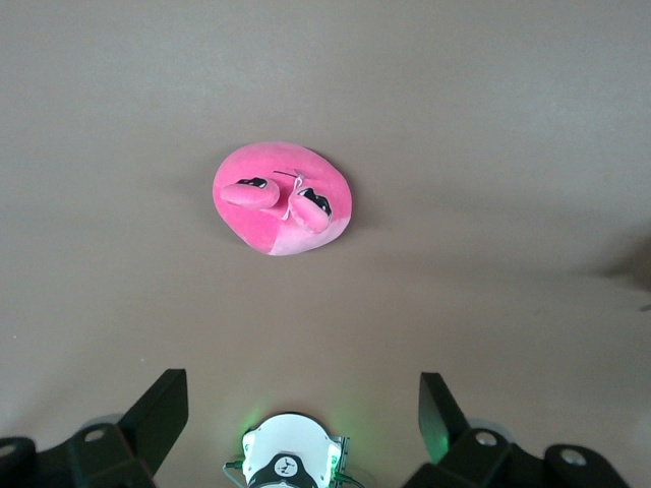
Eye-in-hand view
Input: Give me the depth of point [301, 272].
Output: 63.1 cm.
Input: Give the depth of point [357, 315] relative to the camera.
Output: 64.6 cm.
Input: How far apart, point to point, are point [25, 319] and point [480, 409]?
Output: 81.5 cm.
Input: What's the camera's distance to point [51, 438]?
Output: 76.7 cm.
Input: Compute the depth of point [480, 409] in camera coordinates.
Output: 68.3 cm.
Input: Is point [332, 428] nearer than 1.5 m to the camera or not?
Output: Yes.
